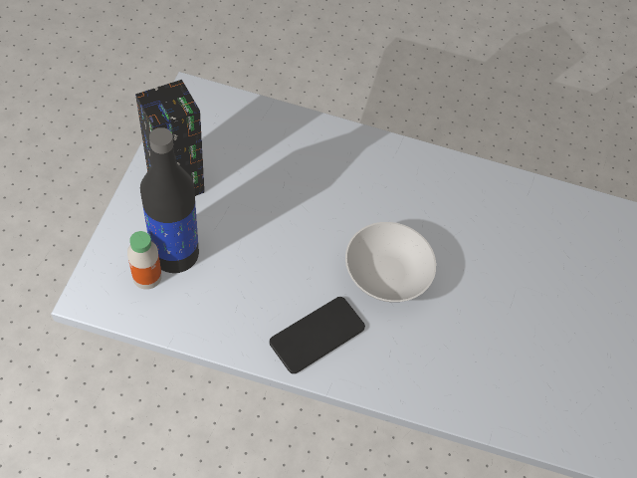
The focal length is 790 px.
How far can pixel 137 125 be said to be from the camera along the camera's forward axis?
2253 mm

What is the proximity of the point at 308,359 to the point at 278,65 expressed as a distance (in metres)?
1.42

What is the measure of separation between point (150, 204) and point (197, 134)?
161mm

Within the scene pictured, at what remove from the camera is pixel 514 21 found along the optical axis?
8.632ft

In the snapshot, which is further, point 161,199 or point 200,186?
point 200,186

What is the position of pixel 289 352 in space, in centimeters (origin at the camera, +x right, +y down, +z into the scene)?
(-4.5, 17.3, 120.6)

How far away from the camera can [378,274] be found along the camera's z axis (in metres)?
1.30

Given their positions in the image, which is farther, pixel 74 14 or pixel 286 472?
pixel 74 14

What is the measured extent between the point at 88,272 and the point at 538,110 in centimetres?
164.3

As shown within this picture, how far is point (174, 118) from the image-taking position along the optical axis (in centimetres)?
115.8

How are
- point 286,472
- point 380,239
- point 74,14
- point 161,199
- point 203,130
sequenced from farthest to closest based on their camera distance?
point 74,14, point 286,472, point 203,130, point 380,239, point 161,199

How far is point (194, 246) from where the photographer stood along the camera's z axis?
4.063 feet

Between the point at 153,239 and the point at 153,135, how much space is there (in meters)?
0.22

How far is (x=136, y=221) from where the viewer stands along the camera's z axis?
1.31 meters

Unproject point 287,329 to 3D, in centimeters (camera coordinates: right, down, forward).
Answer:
(-4.9, 14.0, 122.6)

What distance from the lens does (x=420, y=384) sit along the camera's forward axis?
1.21m

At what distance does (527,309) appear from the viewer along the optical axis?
4.242 feet
